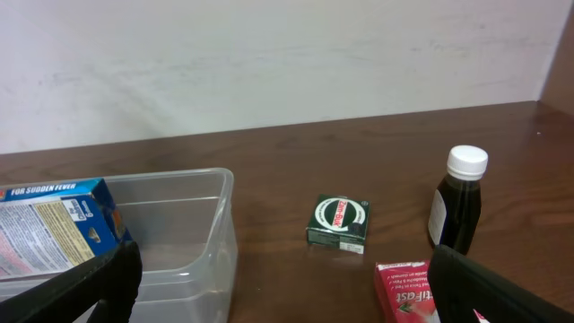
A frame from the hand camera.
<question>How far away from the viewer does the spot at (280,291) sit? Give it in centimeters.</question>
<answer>It's 28 centimeters away.</answer>
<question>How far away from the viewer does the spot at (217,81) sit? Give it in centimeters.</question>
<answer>It's 56 centimeters away.</answer>
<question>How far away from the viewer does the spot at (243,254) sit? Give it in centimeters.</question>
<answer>It's 32 centimeters away.</answer>
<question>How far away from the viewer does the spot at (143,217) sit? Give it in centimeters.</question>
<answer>It's 32 centimeters away.</answer>
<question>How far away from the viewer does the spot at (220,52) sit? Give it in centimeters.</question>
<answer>It's 53 centimeters away.</answer>
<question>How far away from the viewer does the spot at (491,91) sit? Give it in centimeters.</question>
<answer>It's 59 centimeters away.</answer>
